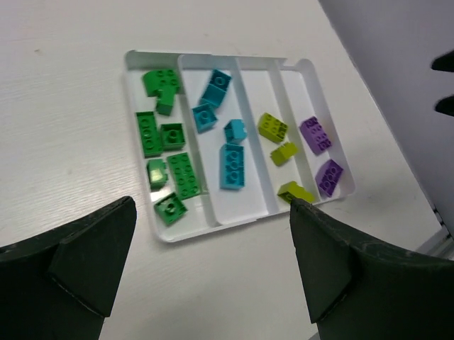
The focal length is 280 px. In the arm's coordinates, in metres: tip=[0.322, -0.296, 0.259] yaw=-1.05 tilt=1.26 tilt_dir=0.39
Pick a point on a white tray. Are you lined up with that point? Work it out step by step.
White tray: at (278, 88)
Going straight down, the gripper lands at: (147, 243)
Gap right in the image ≈ 0.198 m
Gap up in the image ≈ 0.277 m
Image right, in the arm's axes = (cos(yaw), sin(yaw)) = (cos(-1.05), sin(-1.05)) = (0.498, -0.867)
Image up, in the arm's axes = (-sin(yaw), cos(yaw)) = (0.867, 0.498)
Move = gap right × image right + gap up × image up = 0.198 × (0.498, -0.867) + 0.277 × (0.867, 0.498) = (0.339, -0.034) m
Target = tip + move = (0.322, -0.296) + (0.339, -0.034) = (0.661, -0.330) m
Distance to move = √(0.339² + (-0.034)²) = 0.341 m
Lined up (within 0.02 m)? 0.341 ≥ 0.02, so no
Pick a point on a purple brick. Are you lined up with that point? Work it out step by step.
Purple brick: at (313, 132)
Going straight down, the gripper lands at: (147, 243)
Gap right in the image ≈ 0.261 m
Gap up in the image ≈ 0.200 m
Image right, in the arm's axes = (cos(yaw), sin(yaw)) = (cos(-1.05), sin(-1.05)) = (0.498, -0.867)
Image up, in the arm's axes = (-sin(yaw), cos(yaw)) = (0.867, 0.498)
Move = gap right × image right + gap up × image up = 0.261 × (0.498, -0.867) + 0.200 × (0.867, 0.498) = (0.303, -0.127) m
Target = tip + move = (0.322, -0.296) + (0.303, -0.127) = (0.625, -0.423) m
Distance to move = √(0.303² + (-0.127)²) = 0.329 m
Lined up (within 0.02 m)? 0.329 ≥ 0.02, so no
